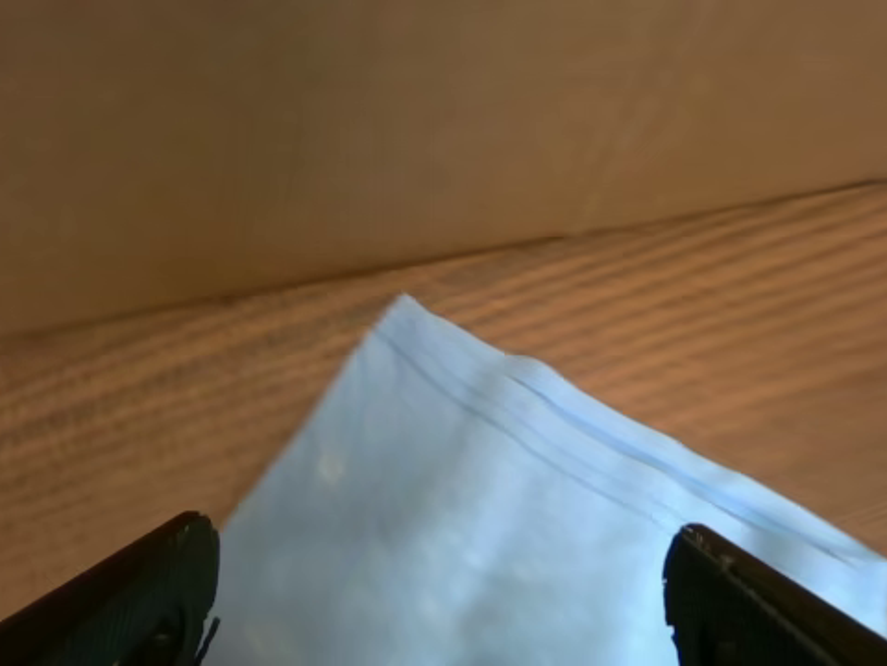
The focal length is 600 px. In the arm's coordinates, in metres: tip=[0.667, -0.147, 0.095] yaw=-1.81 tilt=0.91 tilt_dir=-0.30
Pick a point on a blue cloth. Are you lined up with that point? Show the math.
Blue cloth: at (451, 530)
Spot straight below the gripper: (417, 585)
Error right in the image ≈ 0.011 m
Error up in the image ≈ 0.016 m
Image right, in the arm's axes = (cos(yaw), sin(yaw)) = (cos(-1.81), sin(-1.81)) = (-0.237, -0.972)
Image up, in the arm's axes = (-sin(yaw), cos(yaw)) = (0.972, -0.237)
Move = error right × image right + error up × image up = 0.011 × (-0.237, -0.972) + 0.016 × (0.972, -0.237) = (0.013, -0.014) m
Goal = tip + move = (0.667, -0.147) + (0.013, -0.014) = (0.680, -0.161) m
Distance to move = √(0.013² + (-0.014)²) = 0.019 m
Lined up (within 0.02 m)? 0.019 < 0.02, so yes
